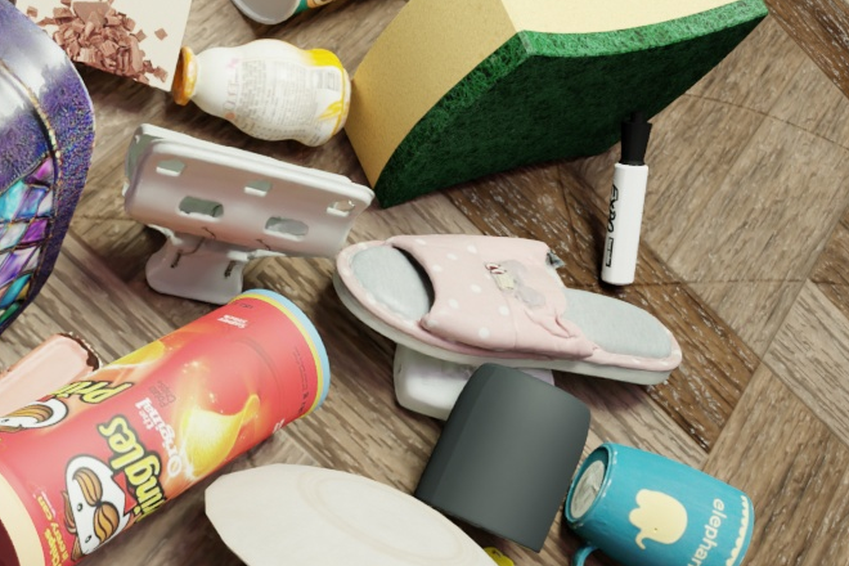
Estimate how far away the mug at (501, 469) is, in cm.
74.2
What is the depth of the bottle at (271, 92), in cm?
75.7
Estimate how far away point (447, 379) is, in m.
0.772
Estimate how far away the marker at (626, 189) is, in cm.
86.8
